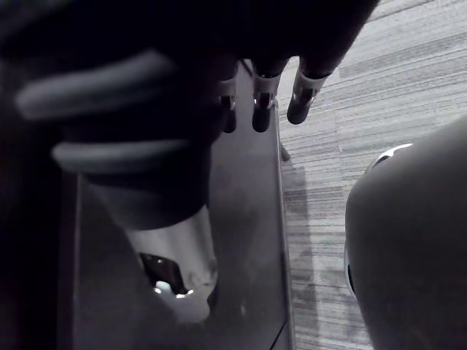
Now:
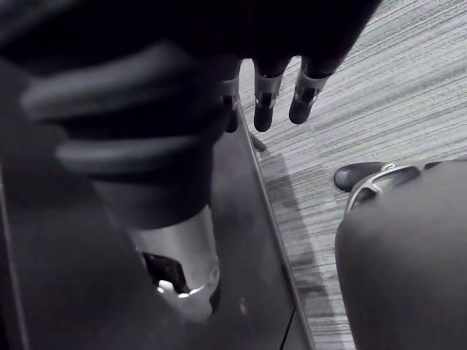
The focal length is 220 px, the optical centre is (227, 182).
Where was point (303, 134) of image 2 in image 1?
[329, 153]
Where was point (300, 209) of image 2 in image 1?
[309, 226]
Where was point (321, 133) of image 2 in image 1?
[348, 156]
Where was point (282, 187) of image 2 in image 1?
[295, 200]
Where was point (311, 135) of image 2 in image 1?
[338, 156]
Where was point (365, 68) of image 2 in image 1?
[408, 102]
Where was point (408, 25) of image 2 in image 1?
[461, 69]
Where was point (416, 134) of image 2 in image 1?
hidden
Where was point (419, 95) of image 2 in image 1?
hidden
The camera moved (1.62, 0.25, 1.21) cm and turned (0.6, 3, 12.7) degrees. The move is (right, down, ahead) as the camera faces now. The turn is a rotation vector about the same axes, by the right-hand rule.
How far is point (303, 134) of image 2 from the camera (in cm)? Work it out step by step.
In image 1: (329, 153)
Lens distortion: small
Without the rotation = (329, 153) rotated by (-0.6, -3, -12.7) degrees = (307, 136)
Disparity in x = 307 - 303 = 4 px, too small to triangulate
Depth by eye ≈ 58.8 cm
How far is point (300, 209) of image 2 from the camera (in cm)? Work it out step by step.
In image 1: (309, 226)
Lens distortion: small
Without the rotation = (309, 226) rotated by (-0.6, -3, -12.7) degrees = (304, 210)
Disparity in x = 304 - 300 = 4 px, too small to triangulate
Depth by eye ≈ 58.8 cm
